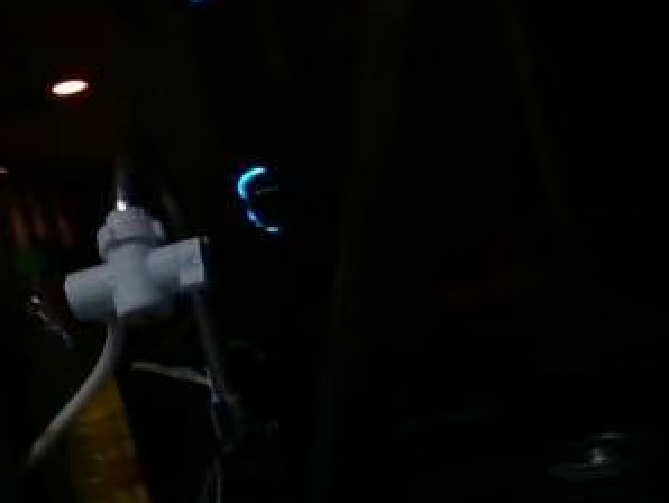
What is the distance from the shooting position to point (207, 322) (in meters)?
0.629

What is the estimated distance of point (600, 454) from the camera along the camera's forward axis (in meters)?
0.630

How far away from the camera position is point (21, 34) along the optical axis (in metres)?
0.738

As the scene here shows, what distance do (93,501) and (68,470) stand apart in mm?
31

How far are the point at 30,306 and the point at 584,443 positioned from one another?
16.41 inches

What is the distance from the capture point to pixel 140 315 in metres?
0.488

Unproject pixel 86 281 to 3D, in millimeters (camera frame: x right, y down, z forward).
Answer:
(-138, 16, 485)

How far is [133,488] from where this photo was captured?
66.1 cm

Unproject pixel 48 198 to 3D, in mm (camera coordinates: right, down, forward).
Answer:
(-235, -44, 720)

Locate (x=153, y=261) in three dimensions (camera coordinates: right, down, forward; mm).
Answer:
(-98, 5, 477)

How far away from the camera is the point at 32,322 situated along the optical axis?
663 mm

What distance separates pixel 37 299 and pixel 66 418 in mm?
100

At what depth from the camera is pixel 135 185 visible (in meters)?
0.505

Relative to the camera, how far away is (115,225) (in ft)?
1.592

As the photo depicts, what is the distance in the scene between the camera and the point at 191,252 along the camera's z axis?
1.556 feet
